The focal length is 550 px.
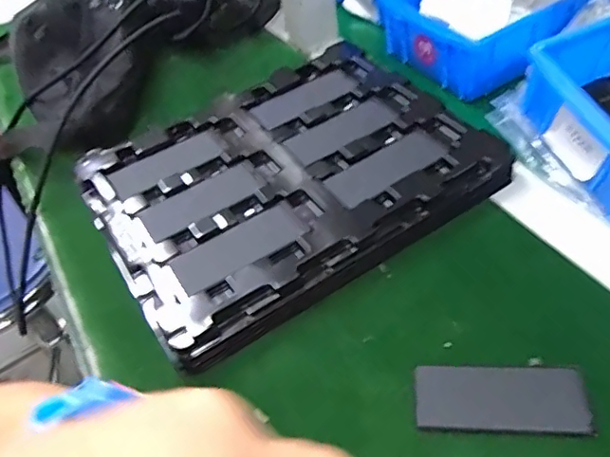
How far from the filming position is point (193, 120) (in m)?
0.474

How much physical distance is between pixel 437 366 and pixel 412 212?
0.359ft

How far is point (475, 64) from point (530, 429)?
311mm

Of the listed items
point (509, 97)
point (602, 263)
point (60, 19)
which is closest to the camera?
point (602, 263)

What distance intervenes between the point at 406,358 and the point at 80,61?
1.284ft

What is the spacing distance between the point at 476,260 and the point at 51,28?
1.439 feet

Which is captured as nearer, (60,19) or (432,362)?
(432,362)

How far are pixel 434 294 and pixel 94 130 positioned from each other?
12.67 inches

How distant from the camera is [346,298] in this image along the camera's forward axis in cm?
36.6

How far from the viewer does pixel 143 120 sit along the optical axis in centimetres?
51.4

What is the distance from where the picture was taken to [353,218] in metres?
0.385

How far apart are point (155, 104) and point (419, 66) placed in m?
0.254

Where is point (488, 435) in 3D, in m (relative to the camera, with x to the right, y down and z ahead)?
(0.099, 0.112, 0.296)

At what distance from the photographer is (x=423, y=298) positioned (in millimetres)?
363

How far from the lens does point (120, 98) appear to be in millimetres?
500

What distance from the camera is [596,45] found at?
1.322ft

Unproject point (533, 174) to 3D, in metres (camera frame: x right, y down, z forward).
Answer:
(0.180, -0.042, 0.429)

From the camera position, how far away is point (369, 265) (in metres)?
0.377

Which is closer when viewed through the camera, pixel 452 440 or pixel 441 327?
pixel 452 440

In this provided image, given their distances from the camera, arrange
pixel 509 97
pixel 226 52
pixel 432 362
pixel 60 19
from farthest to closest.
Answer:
1. pixel 226 52
2. pixel 60 19
3. pixel 509 97
4. pixel 432 362

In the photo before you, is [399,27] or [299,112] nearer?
[299,112]

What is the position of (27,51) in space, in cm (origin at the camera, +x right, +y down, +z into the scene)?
(-26.9, -17.1, 54.5)

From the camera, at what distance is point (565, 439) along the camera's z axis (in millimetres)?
290
